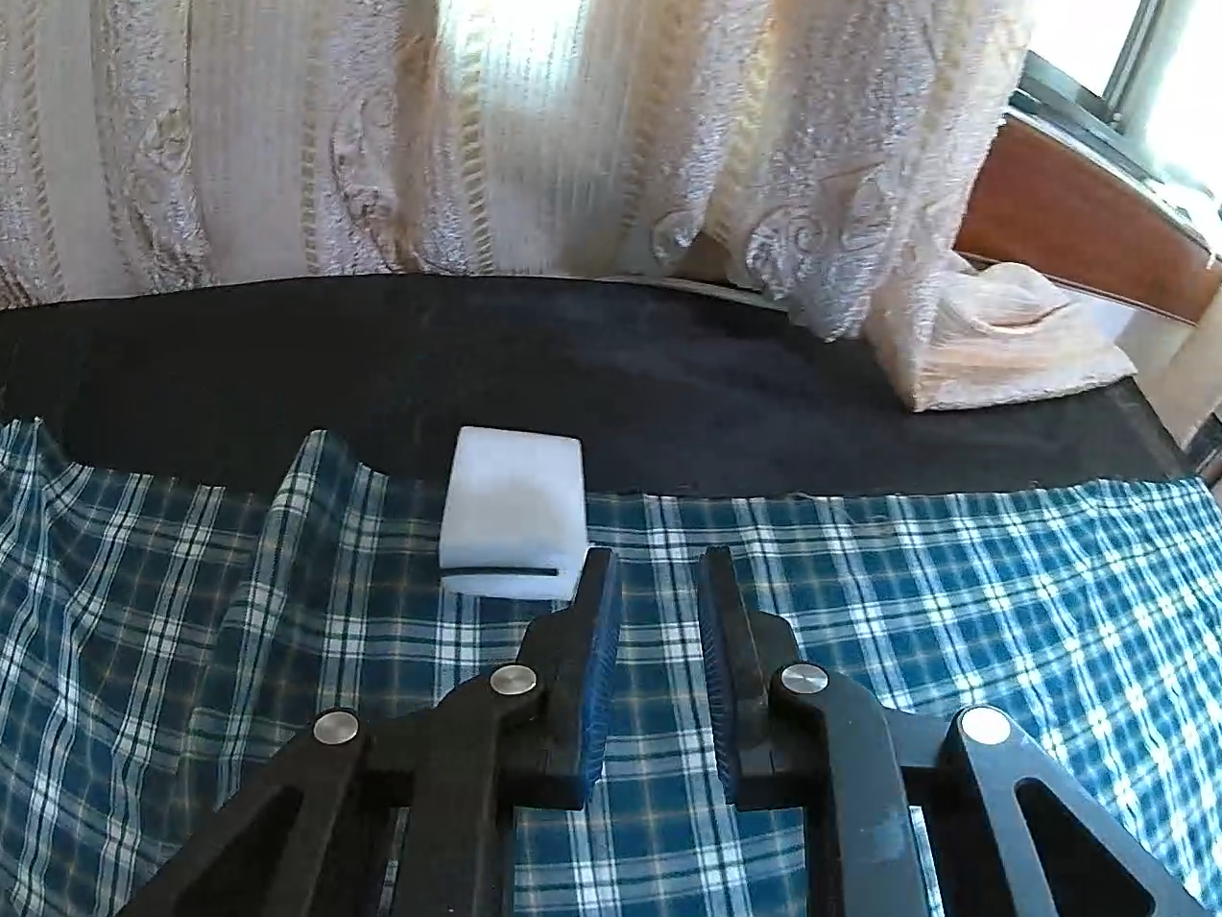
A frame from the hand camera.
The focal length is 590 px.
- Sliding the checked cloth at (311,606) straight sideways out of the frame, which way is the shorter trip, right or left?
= left
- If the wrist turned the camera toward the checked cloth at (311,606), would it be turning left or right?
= left
